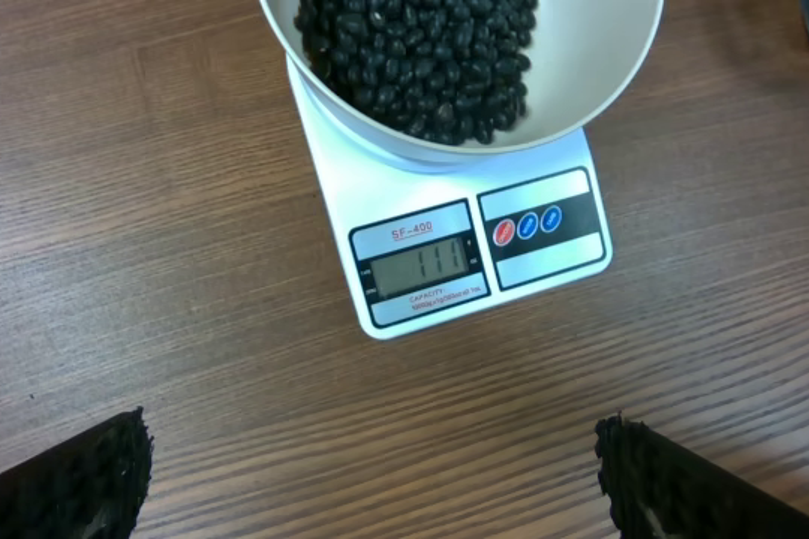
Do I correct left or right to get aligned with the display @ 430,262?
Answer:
To bring the tool in line with the display @ 430,262, nudge it right.
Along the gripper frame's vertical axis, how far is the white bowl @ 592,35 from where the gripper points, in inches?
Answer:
The TCP, moving up or down in gripper coordinates to center on the white bowl @ 592,35, needs to go 2.8 in up.
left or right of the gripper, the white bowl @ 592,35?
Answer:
To bring the tool in line with the white bowl @ 592,35, nudge it right.
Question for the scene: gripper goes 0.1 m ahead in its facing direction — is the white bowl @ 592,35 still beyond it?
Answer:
yes
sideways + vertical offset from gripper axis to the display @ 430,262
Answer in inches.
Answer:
The alignment correction needed for the display @ 430,262 in the tool frame is 1.0 in right and 1.6 in down.
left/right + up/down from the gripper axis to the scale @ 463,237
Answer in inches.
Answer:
To line the gripper up with the scale @ 463,237 in its own frame, it should move 1.7 in right and 1.1 in down.
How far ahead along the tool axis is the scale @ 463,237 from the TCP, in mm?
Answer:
The forward offset of the scale @ 463,237 from the gripper's fingertips along the gripper's pointing direction is 176 mm.
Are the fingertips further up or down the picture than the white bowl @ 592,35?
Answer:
The fingertips are further down in the picture.
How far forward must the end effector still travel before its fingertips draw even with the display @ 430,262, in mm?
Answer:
Projected onto the approach axis, the distance from the fingertips to the display @ 430,262 comes to 168 mm.
